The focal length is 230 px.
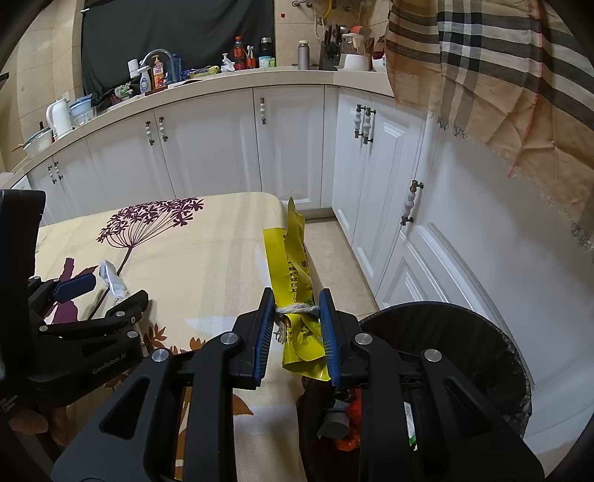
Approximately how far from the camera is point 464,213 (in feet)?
1.066

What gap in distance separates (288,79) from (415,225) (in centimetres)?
71.8

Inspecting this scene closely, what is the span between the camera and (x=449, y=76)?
0.218 metres

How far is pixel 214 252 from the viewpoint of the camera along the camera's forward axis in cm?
20.6

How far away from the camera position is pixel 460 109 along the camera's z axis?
0.736 feet

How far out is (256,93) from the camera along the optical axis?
2.537 feet

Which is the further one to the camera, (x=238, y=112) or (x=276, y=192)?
(x=276, y=192)

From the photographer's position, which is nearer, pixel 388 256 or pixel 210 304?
pixel 210 304

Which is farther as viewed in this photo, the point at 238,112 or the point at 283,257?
the point at 238,112

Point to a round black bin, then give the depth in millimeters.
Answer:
(482, 334), 202 millimeters

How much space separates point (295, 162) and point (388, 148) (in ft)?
1.792

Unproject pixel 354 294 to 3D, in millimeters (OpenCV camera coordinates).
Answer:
(227, 225, 888)

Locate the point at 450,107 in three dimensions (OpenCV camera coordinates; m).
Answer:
(0.227, -0.197, 0.243)

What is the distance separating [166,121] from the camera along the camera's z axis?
76.0 centimetres

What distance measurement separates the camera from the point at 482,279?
291 millimetres

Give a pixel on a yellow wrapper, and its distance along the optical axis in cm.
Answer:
(293,274), 11.6 cm

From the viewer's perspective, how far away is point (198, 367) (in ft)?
0.198

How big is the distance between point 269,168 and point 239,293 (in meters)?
0.925

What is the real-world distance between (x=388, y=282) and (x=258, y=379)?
2.182 ft
